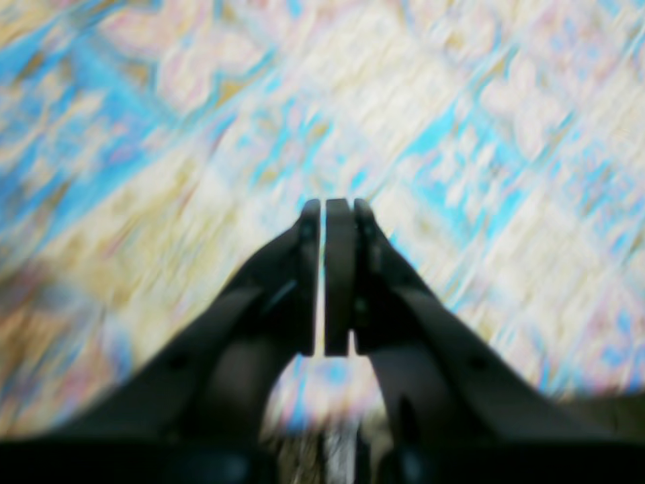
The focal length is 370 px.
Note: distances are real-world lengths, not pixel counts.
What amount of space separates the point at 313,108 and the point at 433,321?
0.184 meters

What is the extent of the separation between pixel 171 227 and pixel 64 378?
0.270 feet

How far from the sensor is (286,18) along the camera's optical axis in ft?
0.763

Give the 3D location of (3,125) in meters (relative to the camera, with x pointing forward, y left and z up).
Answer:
(0.177, 0.151, 0.055)

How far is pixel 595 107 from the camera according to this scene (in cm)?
30.2

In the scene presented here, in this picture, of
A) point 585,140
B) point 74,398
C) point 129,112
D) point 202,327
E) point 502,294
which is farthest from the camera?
point 585,140

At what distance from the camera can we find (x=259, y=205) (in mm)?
205

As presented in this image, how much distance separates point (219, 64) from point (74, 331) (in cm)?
15.9

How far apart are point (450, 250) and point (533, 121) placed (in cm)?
13.6

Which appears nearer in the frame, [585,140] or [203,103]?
[203,103]

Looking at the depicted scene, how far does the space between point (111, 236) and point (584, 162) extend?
1.103ft

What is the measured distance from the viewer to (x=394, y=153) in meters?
0.236

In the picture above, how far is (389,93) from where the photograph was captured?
24.3 cm

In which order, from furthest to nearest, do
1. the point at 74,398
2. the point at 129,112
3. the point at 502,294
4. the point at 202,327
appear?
the point at 502,294
the point at 129,112
the point at 74,398
the point at 202,327

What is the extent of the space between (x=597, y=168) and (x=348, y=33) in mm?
226

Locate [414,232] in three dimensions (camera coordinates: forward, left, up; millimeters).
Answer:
(229, -59, 6)

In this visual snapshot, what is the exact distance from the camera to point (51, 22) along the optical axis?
0.192 m

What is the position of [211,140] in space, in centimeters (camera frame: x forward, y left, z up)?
(20.4, 6.1, 5.6)

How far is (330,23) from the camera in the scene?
0.792 ft

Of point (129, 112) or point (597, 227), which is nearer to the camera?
point (129, 112)

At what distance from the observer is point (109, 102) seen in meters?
0.193

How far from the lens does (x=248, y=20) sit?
0.738 ft

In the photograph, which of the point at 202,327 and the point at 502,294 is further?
the point at 502,294
